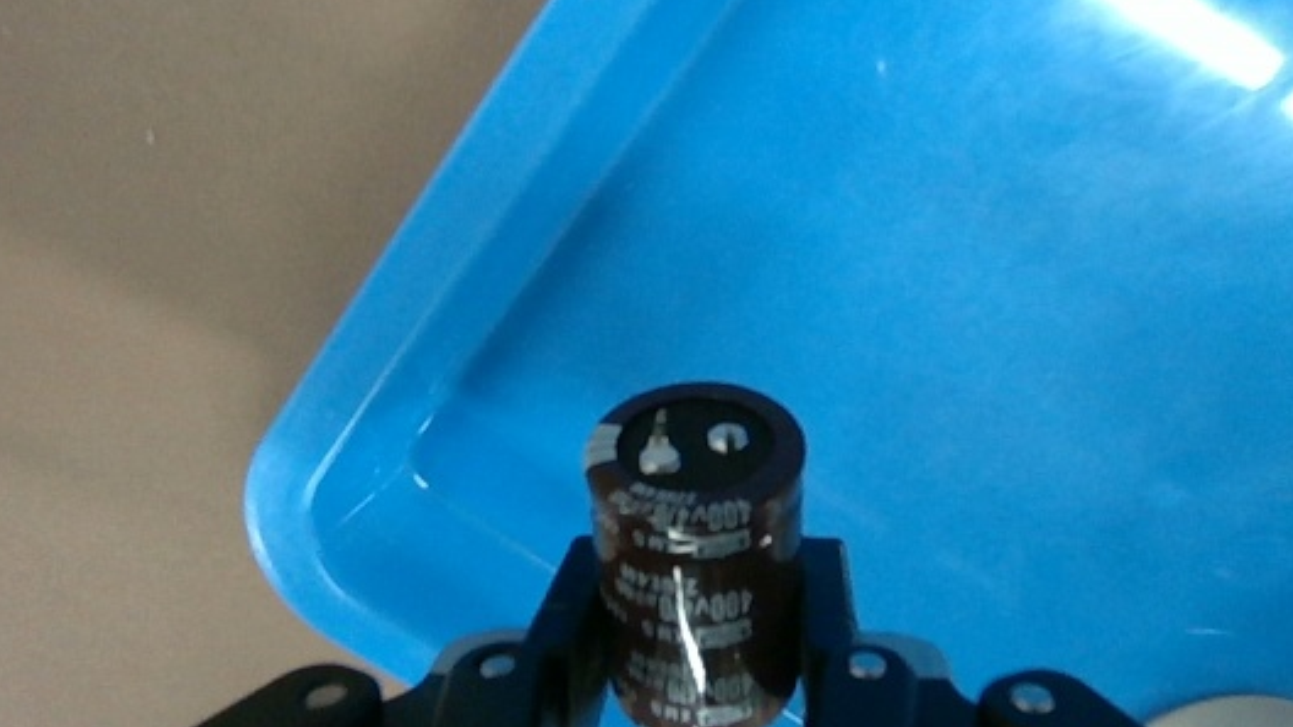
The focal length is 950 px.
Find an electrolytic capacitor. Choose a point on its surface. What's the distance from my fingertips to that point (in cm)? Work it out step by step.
Where the fingertips would meet: at (704, 626), depth: about 16.4 cm
Electrolytic capacitor: at (694, 463), depth: about 12.6 cm
Ahead = object depth - fingertip depth = 12.6 - 16.4 = -3.8 cm
Right of the fingertips: about 0.1 cm
Down from the fingertips: about -3.6 cm
Total distance = sqrt(ahead^2 + right^2 + down^2) = sqrt((-3.8)^2 + 0.1^2 + (-3.6)^2) = 5.2 cm
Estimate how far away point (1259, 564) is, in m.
0.219
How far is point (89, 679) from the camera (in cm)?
25.1
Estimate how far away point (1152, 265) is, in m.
0.192
